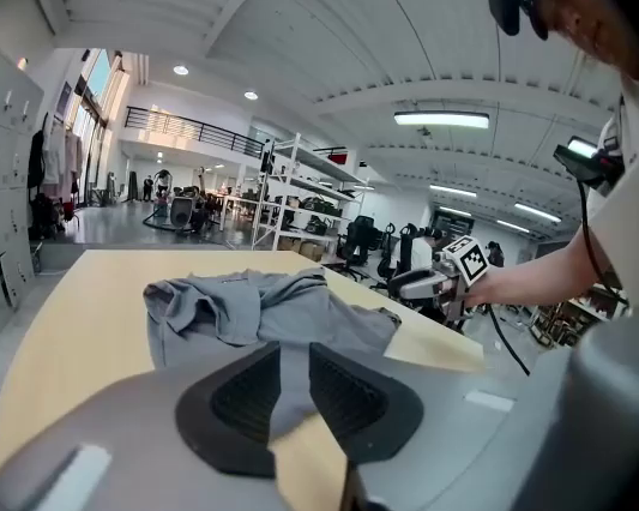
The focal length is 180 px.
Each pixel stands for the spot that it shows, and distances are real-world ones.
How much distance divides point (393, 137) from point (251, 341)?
4162 mm

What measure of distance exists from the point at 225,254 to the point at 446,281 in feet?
2.492

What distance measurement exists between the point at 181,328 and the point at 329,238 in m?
3.056

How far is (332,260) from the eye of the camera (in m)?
3.514

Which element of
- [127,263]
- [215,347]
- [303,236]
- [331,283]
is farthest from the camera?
[303,236]

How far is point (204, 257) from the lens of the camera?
0.619 meters

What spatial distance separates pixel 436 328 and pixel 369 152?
4.665 m

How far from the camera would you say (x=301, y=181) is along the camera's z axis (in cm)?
239.8

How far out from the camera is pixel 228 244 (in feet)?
8.552

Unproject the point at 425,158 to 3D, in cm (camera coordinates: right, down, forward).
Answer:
(247.6, -218.3, 368.2)

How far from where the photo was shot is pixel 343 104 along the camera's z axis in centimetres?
228.3

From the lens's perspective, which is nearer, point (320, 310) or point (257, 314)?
point (257, 314)

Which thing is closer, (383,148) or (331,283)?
(331,283)

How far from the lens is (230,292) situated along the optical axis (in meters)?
0.324

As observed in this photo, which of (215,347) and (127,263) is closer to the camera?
(215,347)

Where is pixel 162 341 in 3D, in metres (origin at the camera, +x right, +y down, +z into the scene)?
(-0.238, 0.136, 0.201)

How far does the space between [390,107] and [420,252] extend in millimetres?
2211

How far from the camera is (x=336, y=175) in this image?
3.384 m

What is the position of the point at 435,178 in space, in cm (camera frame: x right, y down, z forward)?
(334.5, -215.7, 459.8)

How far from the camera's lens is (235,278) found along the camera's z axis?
1.691 feet

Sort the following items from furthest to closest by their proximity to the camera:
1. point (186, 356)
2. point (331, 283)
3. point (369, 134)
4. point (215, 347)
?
point (369, 134), point (331, 283), point (215, 347), point (186, 356)

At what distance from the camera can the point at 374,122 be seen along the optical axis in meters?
2.826

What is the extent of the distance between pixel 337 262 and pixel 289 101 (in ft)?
9.983
